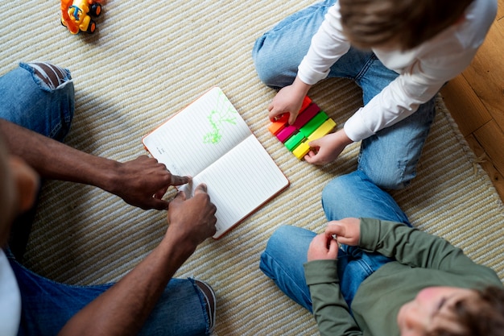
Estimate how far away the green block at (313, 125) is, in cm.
97.5
